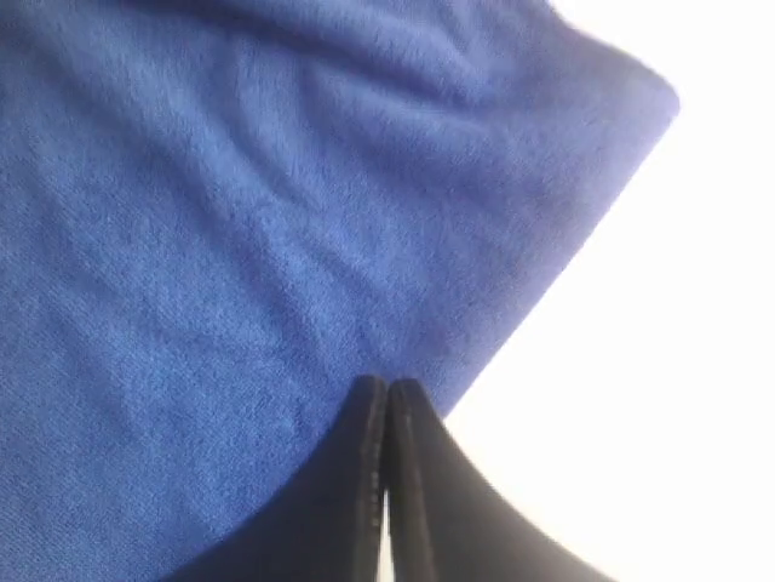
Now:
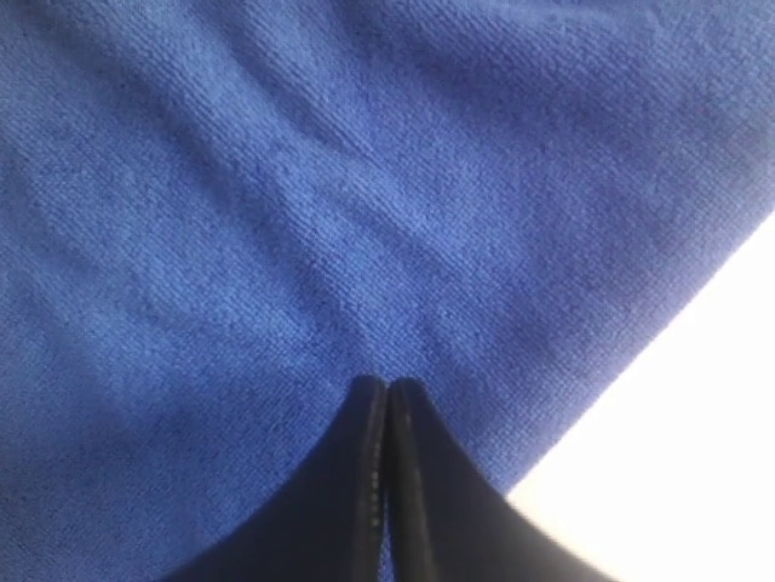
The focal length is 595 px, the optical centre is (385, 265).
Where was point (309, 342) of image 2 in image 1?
[277, 348]
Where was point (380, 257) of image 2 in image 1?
[331, 284]
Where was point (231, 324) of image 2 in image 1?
[220, 335]
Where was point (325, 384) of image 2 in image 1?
[287, 381]
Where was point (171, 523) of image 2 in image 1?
[164, 497]
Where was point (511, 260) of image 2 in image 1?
[419, 285]
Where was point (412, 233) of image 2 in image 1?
[353, 267]
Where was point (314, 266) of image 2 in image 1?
[285, 290]
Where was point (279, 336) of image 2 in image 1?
[255, 344]
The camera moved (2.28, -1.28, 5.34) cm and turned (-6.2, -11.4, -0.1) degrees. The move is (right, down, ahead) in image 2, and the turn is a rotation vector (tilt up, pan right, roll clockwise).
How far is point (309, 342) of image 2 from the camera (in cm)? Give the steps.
In image 1: (277, 348)
Lens distortion: small
Without the rotation = (277, 348) rotated by (6.2, 11.4, 0.1) degrees = (397, 282)
Disparity in x = 397 − 309 = 88 px
Pixels from centre = 397 − 385 = 12 px
Depth = (focal length × move right − pixels from centre × move ahead) ÷ disparity = (595 × 2.28 − 12 × 5.34) ÷ 88 = (1356.6 − 64.08) ÷ 88 = 1292.52 ÷ 88 = 14.7 cm
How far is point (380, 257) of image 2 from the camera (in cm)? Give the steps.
In image 1: (331, 284)
Lens distortion: small
Without the rotation = (331, 284) rotated by (6.2, 11.4, 0.1) degrees = (450, 219)
Disparity in x = 450 − 380 = 70 px
Pixels from centre = 450 − 385 = 65 px
Depth = (focal length × move right − pixels from centre × move ahead) ÷ disparity = (595 × 2.28 − 65 × 5.34) ÷ 70 = (1356.6 − 347.1) ÷ 70 = 1009.5 ÷ 70 = 14.4 cm
